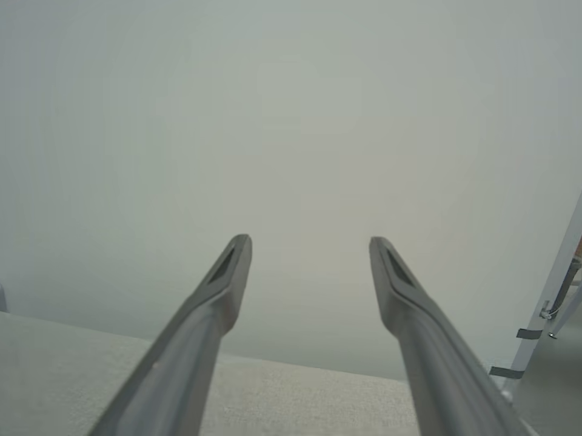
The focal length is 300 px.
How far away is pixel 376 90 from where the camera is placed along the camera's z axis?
0.48 meters

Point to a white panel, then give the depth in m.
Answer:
[276,152], 0.524 m

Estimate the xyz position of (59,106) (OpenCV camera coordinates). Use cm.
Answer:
(-45.1, -21.6, 57.6)

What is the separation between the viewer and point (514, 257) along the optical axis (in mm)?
508

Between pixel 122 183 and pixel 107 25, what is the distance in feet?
0.94

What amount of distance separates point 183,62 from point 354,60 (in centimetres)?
29.3

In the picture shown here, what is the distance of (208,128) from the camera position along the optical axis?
1.753 feet

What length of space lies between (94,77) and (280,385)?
61.7 centimetres

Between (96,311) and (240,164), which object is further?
(96,311)

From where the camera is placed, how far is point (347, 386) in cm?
40.3

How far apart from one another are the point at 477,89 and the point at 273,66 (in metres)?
0.33

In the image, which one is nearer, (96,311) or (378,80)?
(378,80)

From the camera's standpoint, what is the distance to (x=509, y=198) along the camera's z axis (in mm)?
488

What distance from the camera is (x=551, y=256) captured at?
1.631 ft

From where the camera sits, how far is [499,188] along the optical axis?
0.49 metres

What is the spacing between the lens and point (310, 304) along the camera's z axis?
570mm

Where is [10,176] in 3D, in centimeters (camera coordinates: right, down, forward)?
(-60.3, -8.9, 63.4)

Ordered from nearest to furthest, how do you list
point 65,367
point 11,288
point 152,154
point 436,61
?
point 65,367
point 436,61
point 152,154
point 11,288
